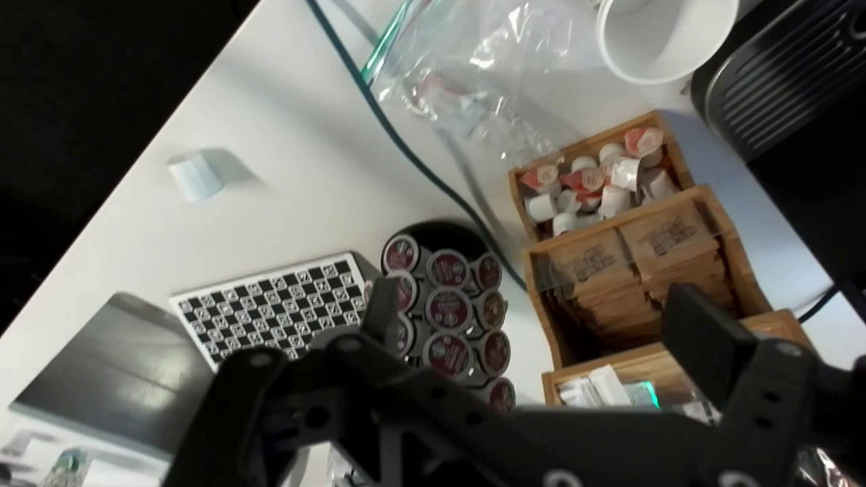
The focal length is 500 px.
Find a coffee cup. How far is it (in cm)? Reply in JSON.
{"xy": [666, 40], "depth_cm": 38.9}
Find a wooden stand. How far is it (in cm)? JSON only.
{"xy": [744, 270], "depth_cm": 38.2}
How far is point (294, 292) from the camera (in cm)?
70.4
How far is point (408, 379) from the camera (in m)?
0.095
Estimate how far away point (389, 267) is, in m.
0.595
